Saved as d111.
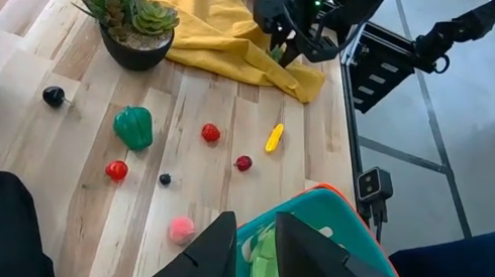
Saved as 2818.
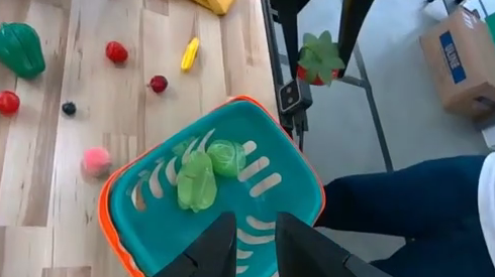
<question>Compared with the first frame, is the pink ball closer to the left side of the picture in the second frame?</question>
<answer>yes</answer>
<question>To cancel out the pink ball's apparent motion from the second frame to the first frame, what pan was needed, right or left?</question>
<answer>right</answer>
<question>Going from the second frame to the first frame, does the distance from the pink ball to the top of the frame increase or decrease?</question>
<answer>increase</answer>
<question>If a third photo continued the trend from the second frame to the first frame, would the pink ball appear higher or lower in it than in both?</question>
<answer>lower</answer>
